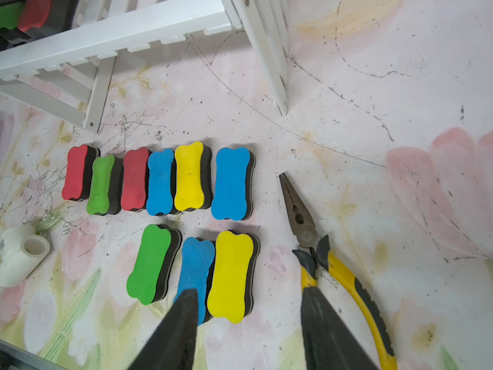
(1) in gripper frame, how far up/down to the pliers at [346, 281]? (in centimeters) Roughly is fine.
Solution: Shift 8 centimetres down.
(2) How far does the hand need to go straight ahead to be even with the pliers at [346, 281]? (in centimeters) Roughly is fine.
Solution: Around 7 centimetres to go.
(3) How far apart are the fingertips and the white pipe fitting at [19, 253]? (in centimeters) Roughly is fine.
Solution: I estimate 36 centimetres.
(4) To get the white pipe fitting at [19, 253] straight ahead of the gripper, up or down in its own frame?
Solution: It's down in the gripper's frame.
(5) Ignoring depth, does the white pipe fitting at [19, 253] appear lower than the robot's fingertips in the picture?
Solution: No.
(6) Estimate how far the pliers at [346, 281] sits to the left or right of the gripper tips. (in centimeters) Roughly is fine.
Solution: Approximately 8 centimetres to the right.
